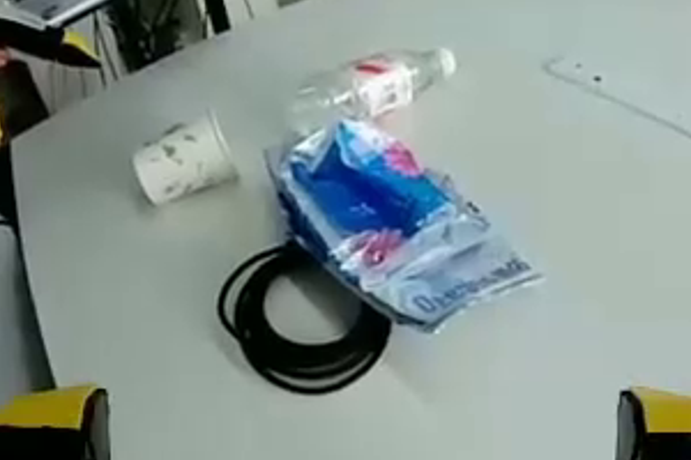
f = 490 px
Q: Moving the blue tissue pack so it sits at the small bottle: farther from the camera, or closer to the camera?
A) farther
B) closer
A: A
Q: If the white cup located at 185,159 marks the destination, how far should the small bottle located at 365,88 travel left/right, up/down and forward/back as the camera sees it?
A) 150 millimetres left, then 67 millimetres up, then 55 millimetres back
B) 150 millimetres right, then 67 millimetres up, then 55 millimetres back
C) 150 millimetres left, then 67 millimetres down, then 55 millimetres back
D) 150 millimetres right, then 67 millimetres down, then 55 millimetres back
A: C
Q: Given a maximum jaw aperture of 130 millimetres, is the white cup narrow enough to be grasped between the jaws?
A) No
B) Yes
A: B
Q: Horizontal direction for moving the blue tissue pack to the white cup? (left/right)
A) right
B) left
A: B
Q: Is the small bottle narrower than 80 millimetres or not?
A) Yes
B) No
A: A
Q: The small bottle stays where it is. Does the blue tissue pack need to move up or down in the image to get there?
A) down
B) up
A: B
